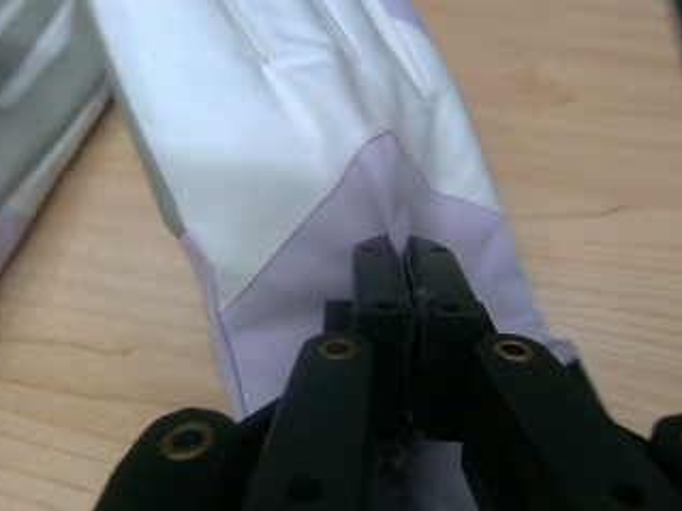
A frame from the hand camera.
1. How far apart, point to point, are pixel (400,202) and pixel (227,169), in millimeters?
57 millimeters
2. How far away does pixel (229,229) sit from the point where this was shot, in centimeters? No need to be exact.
15 centimeters
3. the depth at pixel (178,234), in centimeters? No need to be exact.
16 centimeters
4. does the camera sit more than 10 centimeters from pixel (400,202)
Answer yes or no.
yes
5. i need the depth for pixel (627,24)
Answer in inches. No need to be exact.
10 inches
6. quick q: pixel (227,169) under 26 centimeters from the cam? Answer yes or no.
yes
